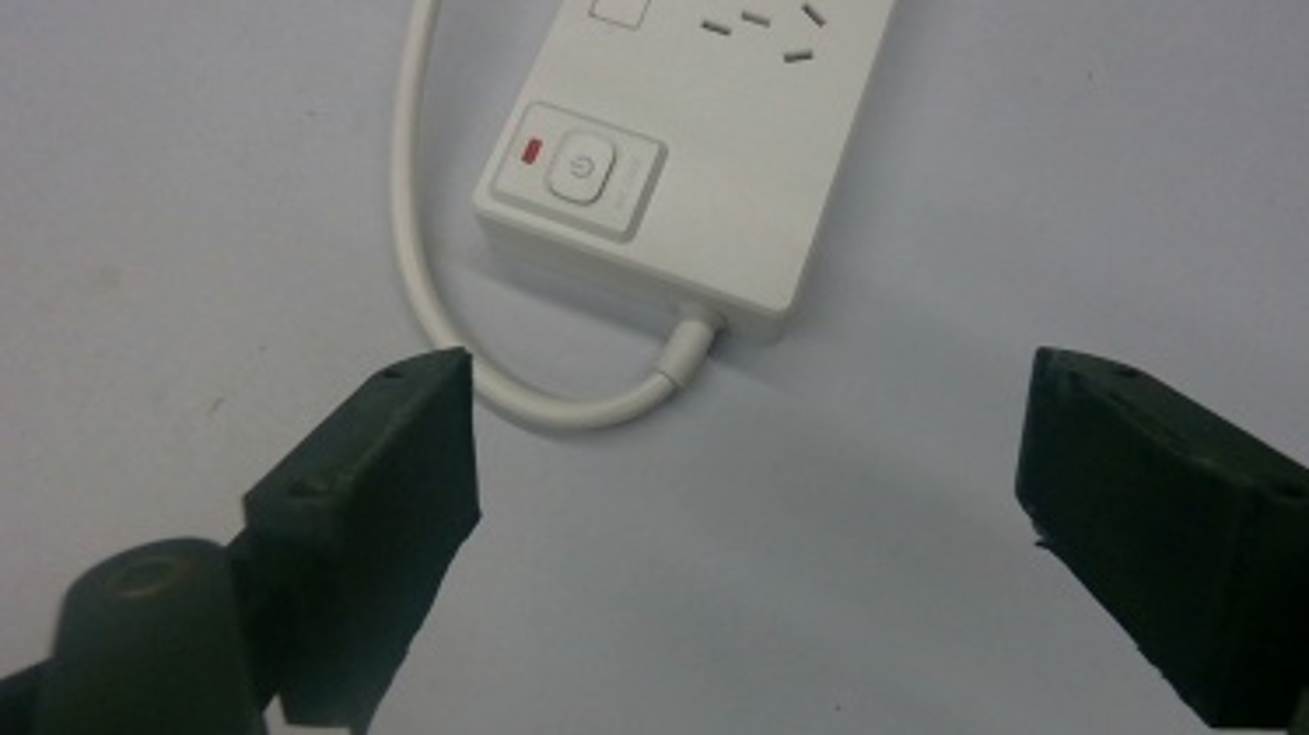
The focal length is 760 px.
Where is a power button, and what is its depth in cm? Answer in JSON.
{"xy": [579, 173], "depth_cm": 18.9}
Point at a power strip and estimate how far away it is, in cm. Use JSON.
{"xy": [659, 173], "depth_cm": 19.1}
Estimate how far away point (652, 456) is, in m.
0.20
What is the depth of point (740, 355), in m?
0.21
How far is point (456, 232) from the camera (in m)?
0.21
